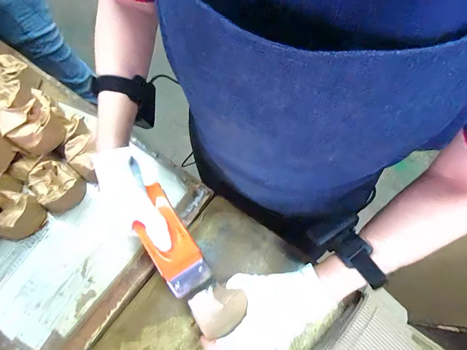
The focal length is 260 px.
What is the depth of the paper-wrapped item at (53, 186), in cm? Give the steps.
Opposite edges: (35, 166), (77, 204)
Physical size: about 10.0 cm
Size in pixels = sqrt((77 - 35)^2 + (204 - 166)^2) = 57 px
Depth = focal length * physical size / size in pixels = 260 * 10.0 / 57 = 45.6 cm
